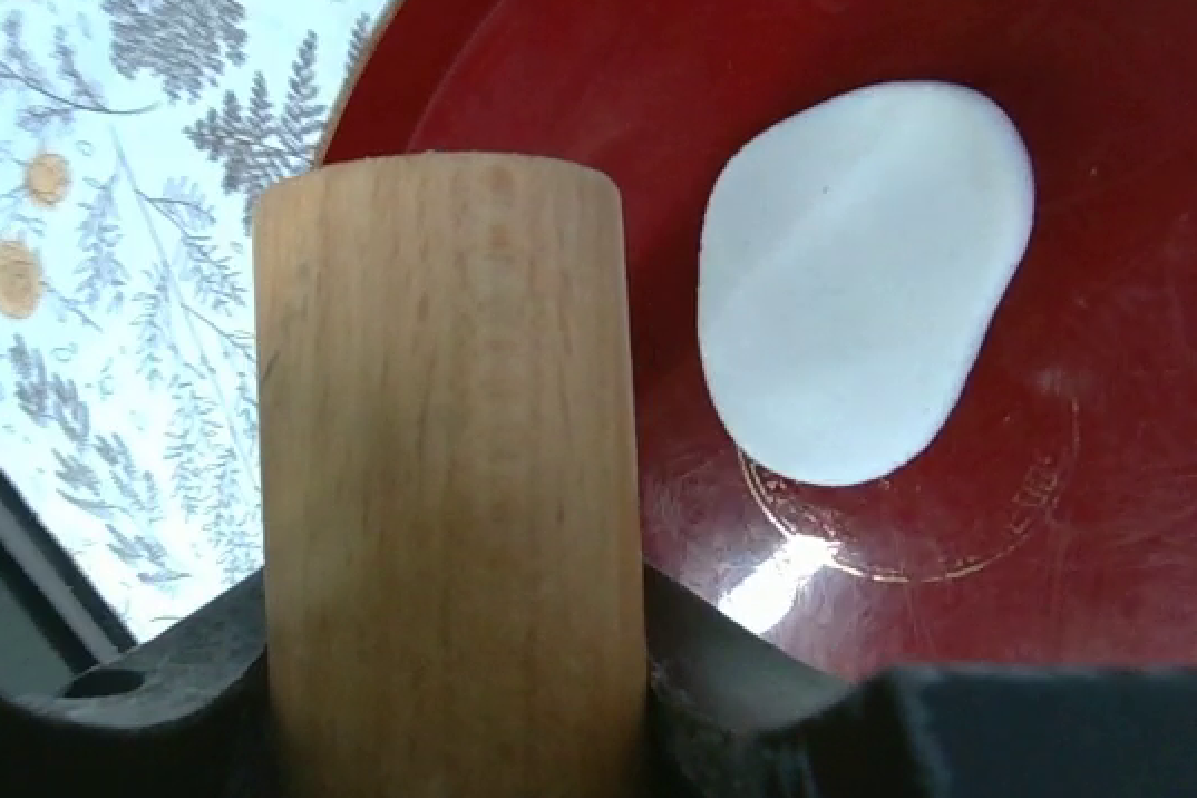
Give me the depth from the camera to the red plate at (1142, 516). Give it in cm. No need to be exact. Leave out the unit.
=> 19
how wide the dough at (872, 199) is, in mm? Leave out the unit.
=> 63
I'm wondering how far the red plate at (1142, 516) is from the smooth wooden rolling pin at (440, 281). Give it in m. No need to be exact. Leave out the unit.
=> 0.19
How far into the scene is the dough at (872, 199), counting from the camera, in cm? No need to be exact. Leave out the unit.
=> 20
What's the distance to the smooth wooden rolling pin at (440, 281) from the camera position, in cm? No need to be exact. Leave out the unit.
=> 8
